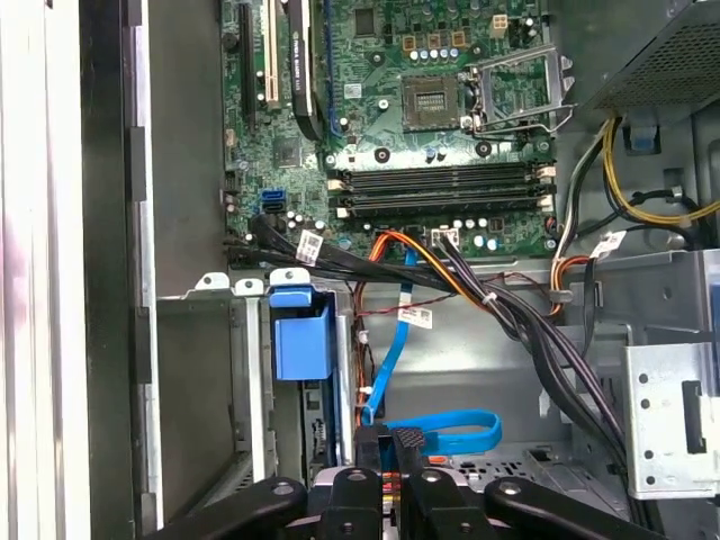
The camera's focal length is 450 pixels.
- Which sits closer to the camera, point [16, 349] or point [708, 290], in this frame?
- Point [708, 290]
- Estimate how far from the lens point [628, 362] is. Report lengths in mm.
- 178 mm
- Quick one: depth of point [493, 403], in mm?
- 340 mm
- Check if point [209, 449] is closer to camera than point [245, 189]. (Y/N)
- Y
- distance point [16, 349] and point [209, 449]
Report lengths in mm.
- 216 mm
